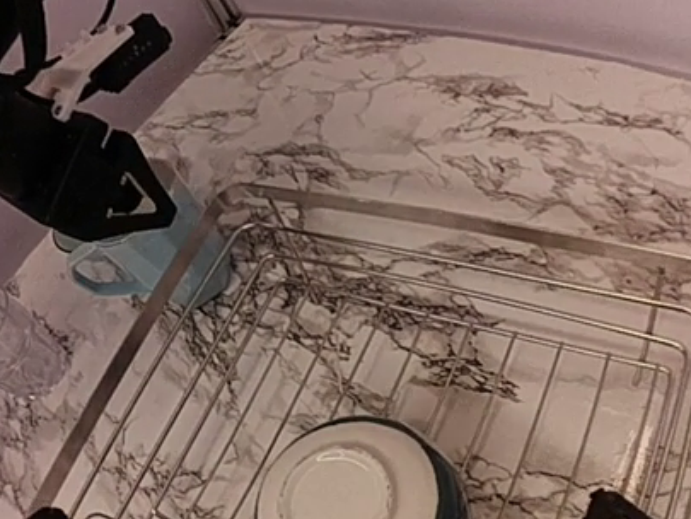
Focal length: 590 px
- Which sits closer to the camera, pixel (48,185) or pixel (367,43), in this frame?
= pixel (48,185)
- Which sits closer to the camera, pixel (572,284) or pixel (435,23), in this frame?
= pixel (572,284)
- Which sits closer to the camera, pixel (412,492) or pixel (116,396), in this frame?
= pixel (412,492)
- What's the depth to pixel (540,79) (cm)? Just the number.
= 49.7
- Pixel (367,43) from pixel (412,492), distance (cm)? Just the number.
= 50.0
